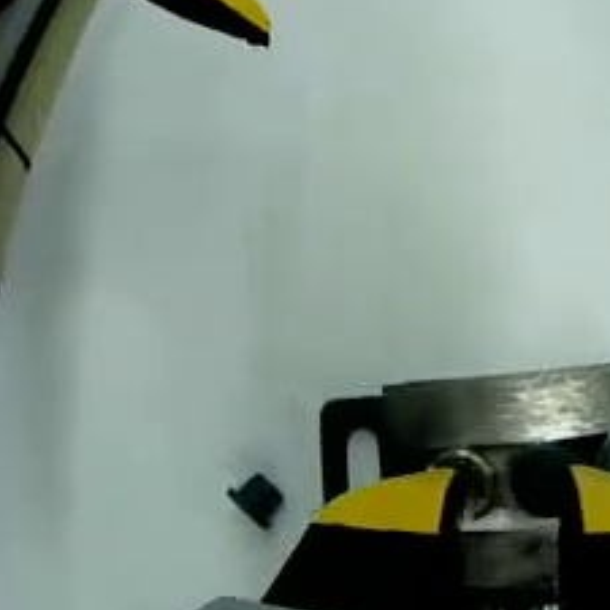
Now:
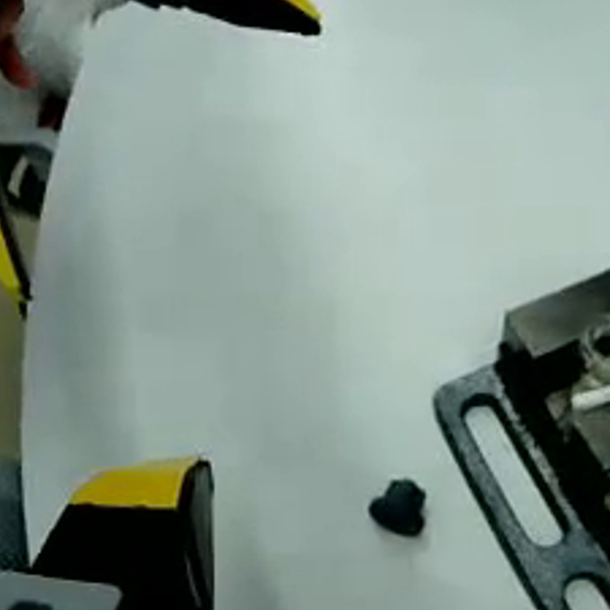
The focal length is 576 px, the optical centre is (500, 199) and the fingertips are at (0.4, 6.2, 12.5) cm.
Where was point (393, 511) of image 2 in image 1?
[248, 502]
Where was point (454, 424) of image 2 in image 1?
[333, 441]
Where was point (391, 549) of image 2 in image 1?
[239, 531]
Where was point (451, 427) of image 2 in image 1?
[330, 443]
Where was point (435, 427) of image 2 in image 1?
[317, 435]
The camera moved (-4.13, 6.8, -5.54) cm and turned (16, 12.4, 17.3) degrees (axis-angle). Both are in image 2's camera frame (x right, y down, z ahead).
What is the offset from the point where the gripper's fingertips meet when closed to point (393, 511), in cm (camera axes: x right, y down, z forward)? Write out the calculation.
Match in image 1: (248, 502)
Lens distortion: too large to triangulate
Depth by eye ≈ 16.1 cm
Right of the camera ≈ -3.4 cm
Down from the camera ≈ 9.8 cm
From the fingertips = (right, down, depth) − fingertips = (-3.4, 9.8, 16.1) − (0.4, 6.2, 12.5) = (-3.8, 3.6, 3.6) cm
Between the fingers? no
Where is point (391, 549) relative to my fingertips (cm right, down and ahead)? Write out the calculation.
Match in image 1: (239, 531)
Lens distortion: too large to triangulate
Depth by eye ≈ 16.1 cm
Right of the camera ≈ -3.5 cm
Down from the camera ≈ 11.4 cm
From the fingertips = (right, down, depth) − fingertips = (-3.5, 11.4, 16.1) − (0.4, 6.2, 12.5) = (-3.9, 5.2, 3.6) cm
Between the fingers? no
